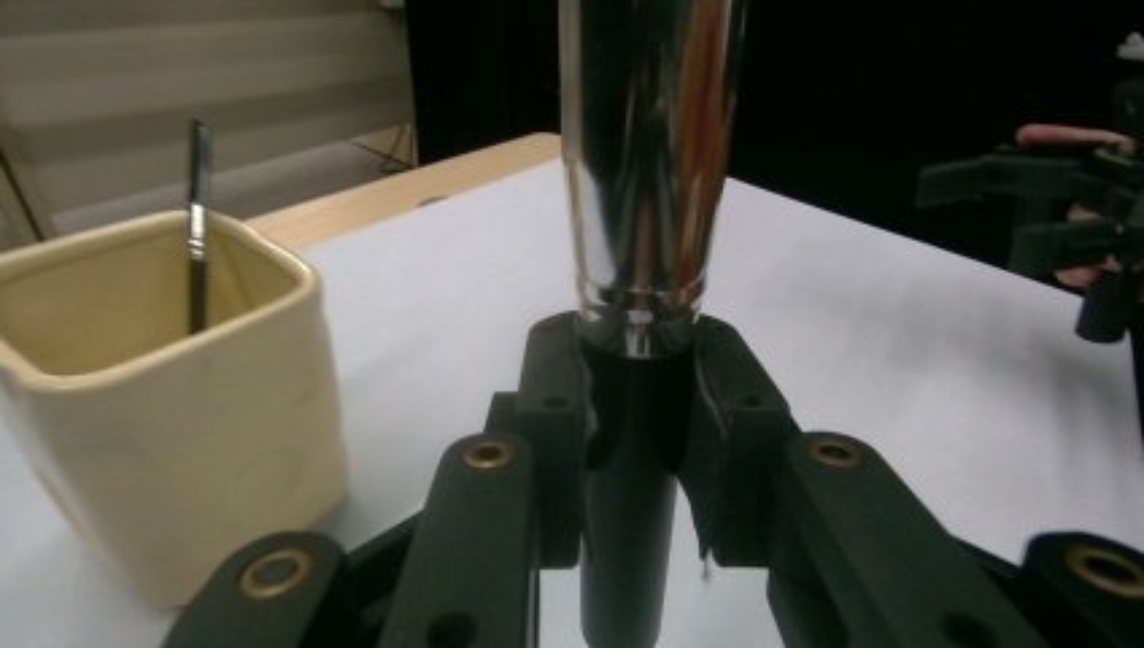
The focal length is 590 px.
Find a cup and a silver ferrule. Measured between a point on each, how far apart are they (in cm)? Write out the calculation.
Cup: pixel (174, 425), depth ≈ 16.1 cm
Silver ferrule: pixel (648, 49), depth ≈ 6.1 cm
Gap across the image ≈ 13.1 cm
Depth gap = 16.1 - 6.1 = 10.0 cm
Total distance = √(gap across the image² + depth gap²) = √(13.1² + 10.0²) = 16.5 cm
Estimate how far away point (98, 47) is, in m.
1.15
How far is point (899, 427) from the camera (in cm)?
33.3
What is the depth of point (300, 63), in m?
1.51
